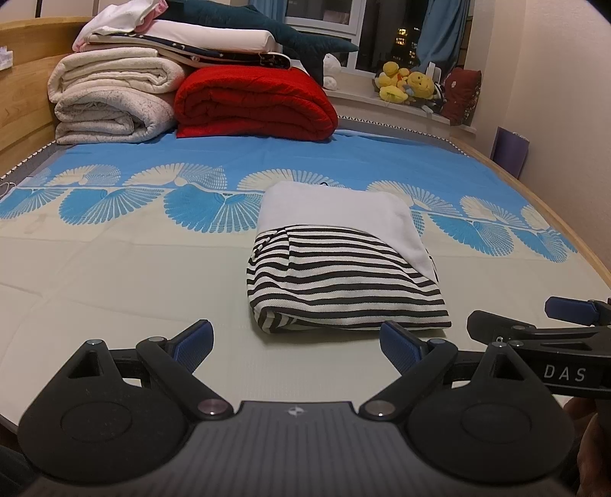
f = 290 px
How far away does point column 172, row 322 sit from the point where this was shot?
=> 0.319 metres.
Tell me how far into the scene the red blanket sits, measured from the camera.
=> 0.832 metres.
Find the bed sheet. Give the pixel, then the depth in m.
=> column 115, row 275, 0.360 metres
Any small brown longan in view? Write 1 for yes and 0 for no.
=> 0
